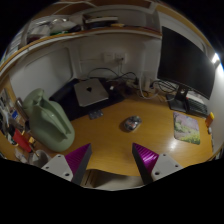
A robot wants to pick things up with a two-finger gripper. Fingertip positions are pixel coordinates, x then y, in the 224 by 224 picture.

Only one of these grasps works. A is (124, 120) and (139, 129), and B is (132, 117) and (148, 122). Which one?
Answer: A

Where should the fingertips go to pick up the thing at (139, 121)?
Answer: [[126, 119], [139, 128]]

